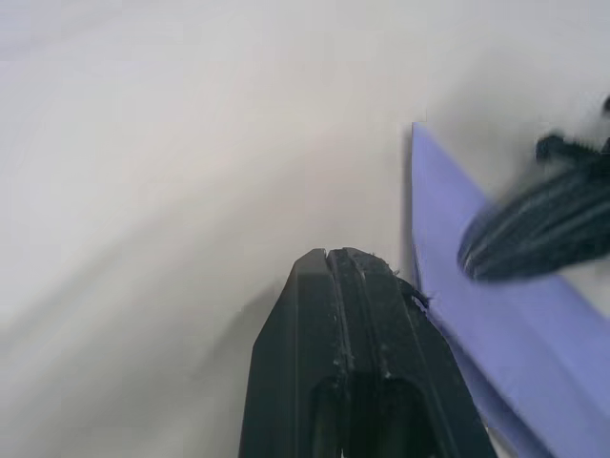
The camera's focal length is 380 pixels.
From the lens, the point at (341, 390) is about 2.2 in away.
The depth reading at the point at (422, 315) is 2.7 in.
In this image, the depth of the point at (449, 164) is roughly 6.3 in.
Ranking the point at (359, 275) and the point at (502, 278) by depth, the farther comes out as the point at (502, 278).
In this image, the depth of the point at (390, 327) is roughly 2.4 in.
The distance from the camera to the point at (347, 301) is 2.6 in.
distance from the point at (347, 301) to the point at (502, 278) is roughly 2.9 in
